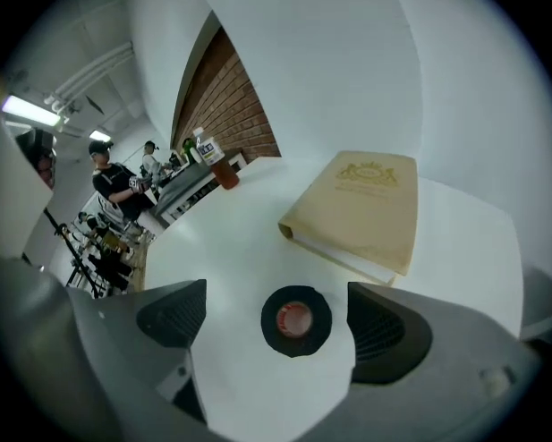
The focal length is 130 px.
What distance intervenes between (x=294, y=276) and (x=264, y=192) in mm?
244

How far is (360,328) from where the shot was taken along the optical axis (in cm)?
5.6

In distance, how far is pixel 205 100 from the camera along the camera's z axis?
75.2 cm

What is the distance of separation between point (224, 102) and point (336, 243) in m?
1.03

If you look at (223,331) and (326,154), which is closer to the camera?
(223,331)

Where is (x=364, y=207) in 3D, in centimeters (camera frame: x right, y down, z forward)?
(13.1, -2.0, 17.8)

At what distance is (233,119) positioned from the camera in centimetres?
75.5

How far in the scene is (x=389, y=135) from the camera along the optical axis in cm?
19.7

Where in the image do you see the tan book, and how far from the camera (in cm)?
[368,211], 17.1 cm

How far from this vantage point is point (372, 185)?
0.639ft

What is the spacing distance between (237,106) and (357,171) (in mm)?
810

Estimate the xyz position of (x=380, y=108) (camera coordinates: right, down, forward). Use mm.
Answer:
(201, -215, 173)

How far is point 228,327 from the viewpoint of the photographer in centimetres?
17.1

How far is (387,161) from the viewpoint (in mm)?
214

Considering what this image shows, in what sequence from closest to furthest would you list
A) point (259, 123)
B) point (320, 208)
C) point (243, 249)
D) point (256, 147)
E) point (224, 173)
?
point (320, 208) < point (243, 249) < point (224, 173) < point (259, 123) < point (256, 147)

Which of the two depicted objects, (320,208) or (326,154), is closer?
(320,208)

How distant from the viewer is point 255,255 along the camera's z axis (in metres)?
0.24

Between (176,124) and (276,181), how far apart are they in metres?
2.06
